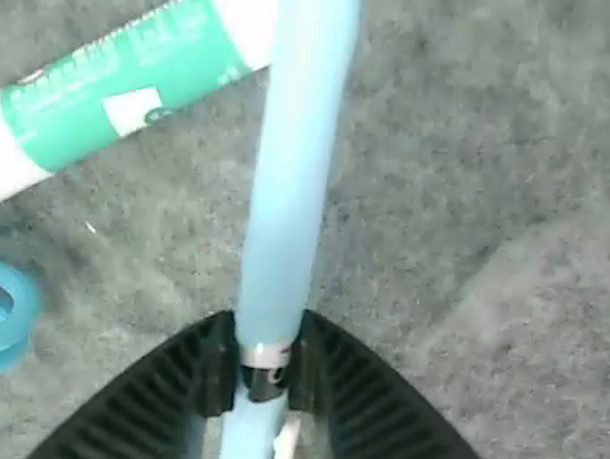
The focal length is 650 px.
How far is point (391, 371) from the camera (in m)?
0.114
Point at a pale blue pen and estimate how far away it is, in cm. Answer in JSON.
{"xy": [299, 128], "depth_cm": 10.5}
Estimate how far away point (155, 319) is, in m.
0.165
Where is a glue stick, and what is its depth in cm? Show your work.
Pixel: (106, 84)
Edge pixels: (81, 48), (127, 135)
Span in pixels = √((127 - 81)² + (135 - 48)²) = 98 px
Actual span ≈ 2.0 cm
Depth = focal length × actual span / span in pixels = 650 × 2.0 / 98 = 13.3 cm
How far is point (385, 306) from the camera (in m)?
0.164
